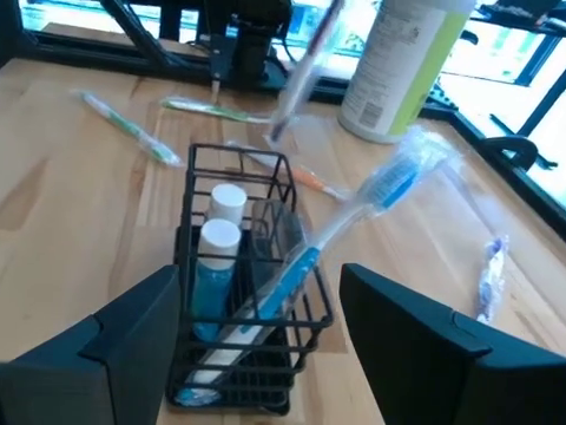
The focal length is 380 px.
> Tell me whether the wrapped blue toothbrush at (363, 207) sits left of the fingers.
No.
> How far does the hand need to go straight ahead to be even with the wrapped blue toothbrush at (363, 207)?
7.5cm.
